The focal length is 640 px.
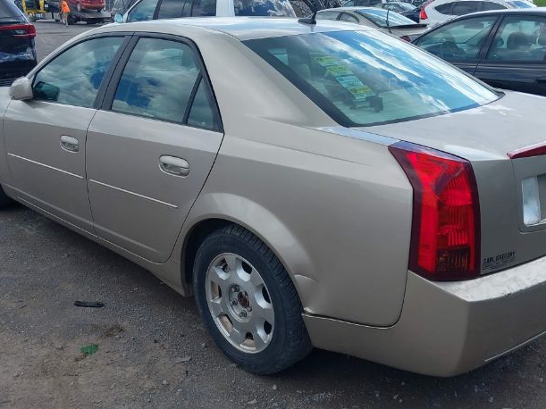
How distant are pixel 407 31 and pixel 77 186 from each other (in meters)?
10.7

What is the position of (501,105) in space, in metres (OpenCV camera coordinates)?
(1.12, -0.49, 3.14)

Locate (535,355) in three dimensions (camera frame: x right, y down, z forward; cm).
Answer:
(128, 74, 313)

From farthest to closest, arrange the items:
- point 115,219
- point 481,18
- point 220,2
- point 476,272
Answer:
point 220,2, point 481,18, point 115,219, point 476,272

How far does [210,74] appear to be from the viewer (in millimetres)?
3059

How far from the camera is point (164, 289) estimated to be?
12.9 ft

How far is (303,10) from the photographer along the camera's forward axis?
13.7 meters

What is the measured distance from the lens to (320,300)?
2.56 m

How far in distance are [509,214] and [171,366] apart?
1738mm

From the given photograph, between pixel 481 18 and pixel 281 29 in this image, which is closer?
pixel 281 29

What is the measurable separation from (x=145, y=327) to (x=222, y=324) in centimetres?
59

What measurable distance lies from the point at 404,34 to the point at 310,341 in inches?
445

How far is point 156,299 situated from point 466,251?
210 centimetres

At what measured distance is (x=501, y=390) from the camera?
9.47 ft

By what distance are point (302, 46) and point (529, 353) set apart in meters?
1.88

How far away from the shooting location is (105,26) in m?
3.95

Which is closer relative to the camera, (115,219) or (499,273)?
(499,273)

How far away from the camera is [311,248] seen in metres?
2.52

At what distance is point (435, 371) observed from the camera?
7.97 feet

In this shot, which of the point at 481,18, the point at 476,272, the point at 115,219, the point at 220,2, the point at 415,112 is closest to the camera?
the point at 476,272

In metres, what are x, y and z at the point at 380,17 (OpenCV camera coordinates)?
(2.34, -4.09, 13.86)

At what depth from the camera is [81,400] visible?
2.85m
